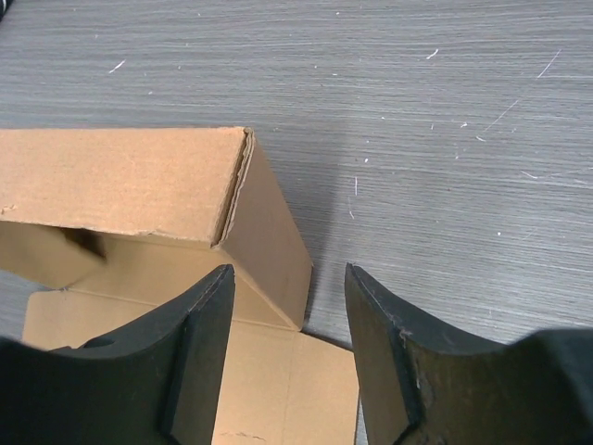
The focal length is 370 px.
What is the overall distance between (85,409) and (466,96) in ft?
1.133

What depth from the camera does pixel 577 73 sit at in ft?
0.955

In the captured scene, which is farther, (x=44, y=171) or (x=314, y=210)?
(x=314, y=210)

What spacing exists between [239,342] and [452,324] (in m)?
0.185

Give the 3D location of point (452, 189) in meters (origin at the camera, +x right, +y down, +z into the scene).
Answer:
(0.135, -0.031, 0.305)

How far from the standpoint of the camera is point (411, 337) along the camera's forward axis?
2.89 inches

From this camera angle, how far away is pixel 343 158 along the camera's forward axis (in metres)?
0.333

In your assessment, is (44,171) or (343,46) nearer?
(44,171)

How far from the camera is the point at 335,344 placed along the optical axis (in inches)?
12.31

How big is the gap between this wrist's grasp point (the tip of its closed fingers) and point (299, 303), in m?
0.152

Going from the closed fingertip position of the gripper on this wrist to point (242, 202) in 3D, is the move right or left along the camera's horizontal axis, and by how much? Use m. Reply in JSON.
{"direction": "left", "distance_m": 0.020}

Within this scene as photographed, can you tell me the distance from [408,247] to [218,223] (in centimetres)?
20.4

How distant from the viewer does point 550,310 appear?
0.901 feet

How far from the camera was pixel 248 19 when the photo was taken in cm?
37.9

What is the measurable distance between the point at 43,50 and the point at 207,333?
51.6cm

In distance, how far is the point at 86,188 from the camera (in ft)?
0.568

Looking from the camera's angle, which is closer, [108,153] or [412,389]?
[412,389]

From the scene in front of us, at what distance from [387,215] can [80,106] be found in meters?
0.373

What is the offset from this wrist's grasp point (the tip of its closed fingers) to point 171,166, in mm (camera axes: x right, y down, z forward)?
(-53, -46, 18)

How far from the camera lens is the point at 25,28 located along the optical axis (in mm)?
465

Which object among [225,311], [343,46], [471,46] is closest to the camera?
[225,311]

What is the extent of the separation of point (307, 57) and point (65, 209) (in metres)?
0.272

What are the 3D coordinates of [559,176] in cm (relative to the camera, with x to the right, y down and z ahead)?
(21.2, -4.0, 28.5)

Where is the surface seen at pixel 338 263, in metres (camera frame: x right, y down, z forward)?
(0.041, 0.032, 0.321)

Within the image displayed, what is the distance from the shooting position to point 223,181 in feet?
0.521

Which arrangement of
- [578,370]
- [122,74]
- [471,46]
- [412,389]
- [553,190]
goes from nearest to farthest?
[578,370], [412,389], [553,190], [471,46], [122,74]

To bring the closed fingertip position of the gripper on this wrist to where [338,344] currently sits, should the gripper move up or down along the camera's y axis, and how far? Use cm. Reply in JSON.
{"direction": "down", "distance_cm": 8.3}
